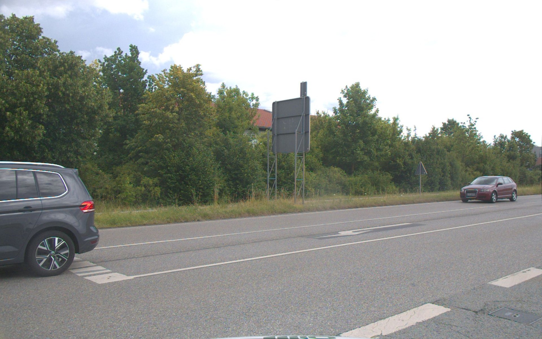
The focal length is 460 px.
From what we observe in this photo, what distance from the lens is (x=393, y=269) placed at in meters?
7.09

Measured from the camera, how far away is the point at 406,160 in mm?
37587

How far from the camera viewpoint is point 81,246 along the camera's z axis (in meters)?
7.11

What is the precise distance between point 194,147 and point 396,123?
863 inches

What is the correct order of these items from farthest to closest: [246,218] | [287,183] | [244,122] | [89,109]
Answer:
[244,122]
[287,183]
[89,109]
[246,218]

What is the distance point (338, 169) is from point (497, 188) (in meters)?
11.0

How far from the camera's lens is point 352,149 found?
35.2 metres

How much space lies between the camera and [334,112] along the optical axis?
3672cm

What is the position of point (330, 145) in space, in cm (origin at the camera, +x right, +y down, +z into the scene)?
(431, -159, 3548)

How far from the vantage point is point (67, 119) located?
2041 cm

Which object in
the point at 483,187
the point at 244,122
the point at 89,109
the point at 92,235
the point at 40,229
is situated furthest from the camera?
the point at 244,122

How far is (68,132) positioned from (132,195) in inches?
159

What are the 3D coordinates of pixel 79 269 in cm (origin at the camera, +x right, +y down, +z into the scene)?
(-302, 151, 704)

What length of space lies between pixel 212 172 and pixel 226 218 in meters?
8.18

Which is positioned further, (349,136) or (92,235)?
(349,136)

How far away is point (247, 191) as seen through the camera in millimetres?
26078

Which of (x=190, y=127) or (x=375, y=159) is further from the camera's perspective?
(x=375, y=159)

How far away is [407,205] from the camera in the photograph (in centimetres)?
2289

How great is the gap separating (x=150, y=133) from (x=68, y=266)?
61.6 feet

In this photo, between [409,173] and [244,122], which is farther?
[409,173]

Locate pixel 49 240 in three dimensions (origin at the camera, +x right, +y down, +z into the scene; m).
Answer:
(-3.38, 1.05, 6.82)

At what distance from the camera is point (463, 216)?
16426 mm

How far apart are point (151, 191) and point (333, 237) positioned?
46.5ft
